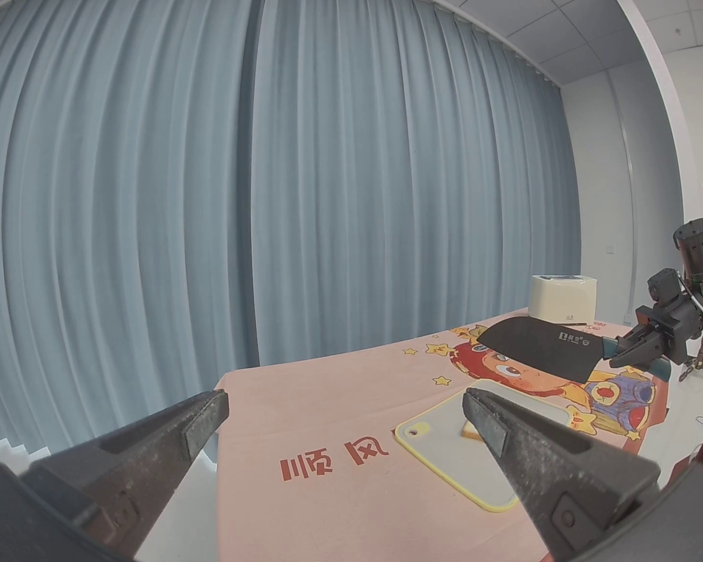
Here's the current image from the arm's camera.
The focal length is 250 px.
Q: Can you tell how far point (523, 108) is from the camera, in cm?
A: 165.7 centimeters
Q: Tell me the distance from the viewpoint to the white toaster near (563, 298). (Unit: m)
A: 0.716 meters
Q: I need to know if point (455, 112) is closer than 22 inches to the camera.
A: No
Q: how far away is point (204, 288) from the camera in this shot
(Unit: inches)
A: 35.4 inches
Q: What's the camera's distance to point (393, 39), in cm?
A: 113.1 centimeters
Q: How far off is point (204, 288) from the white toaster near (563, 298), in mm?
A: 1299 millimeters
